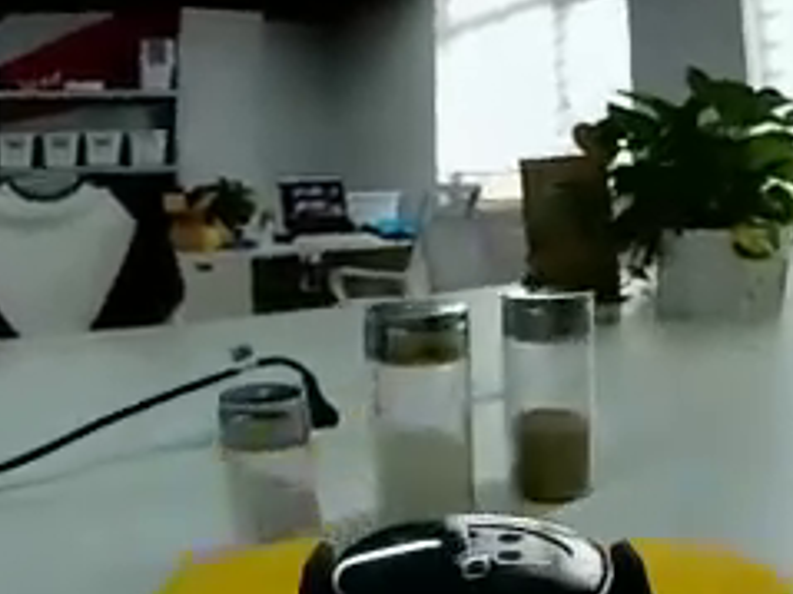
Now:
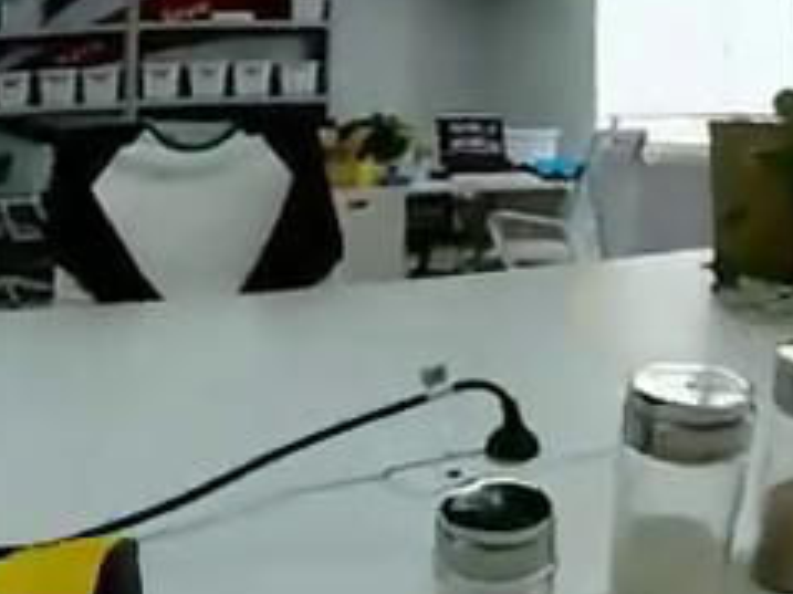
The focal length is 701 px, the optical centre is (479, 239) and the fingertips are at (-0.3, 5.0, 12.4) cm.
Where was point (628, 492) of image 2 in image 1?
[382, 411]
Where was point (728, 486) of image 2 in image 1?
[458, 388]
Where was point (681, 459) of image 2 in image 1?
[409, 360]
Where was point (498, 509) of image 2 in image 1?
[263, 397]
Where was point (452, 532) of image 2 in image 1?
[225, 410]
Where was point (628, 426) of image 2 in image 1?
[367, 340]
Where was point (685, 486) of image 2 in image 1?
[424, 395]
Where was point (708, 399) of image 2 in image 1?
[432, 315]
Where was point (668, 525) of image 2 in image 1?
[420, 438]
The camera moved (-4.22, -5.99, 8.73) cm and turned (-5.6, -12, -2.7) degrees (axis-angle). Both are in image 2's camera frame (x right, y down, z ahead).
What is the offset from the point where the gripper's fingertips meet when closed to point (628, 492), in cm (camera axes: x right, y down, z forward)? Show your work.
In image 1: (382, 411)
Lens distortion: too large to triangulate
Estimated depth ~ 26.6 cm
Right of the camera ~ 6.0 cm
Down from the camera ~ 10.2 cm
From the fingertips = (right, down, depth) - fingertips = (6.0, 10.2, 26.6) - (-0.3, 5.0, 12.4) = (6.3, 5.2, 14.2) cm
Is that point where the fingertips would close? no
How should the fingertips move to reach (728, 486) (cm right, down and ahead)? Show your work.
In image 1: (458, 388)
Lens distortion: too large to triangulate
Estimated depth ~ 25.3 cm
Right of the camera ~ 9.8 cm
Down from the camera ~ 9.8 cm
From the fingertips = (right, down, depth) - fingertips = (9.8, 9.8, 25.3) - (-0.3, 5.0, 12.4) = (10.1, 4.8, 12.9) cm
Is that point where the fingertips would close? no
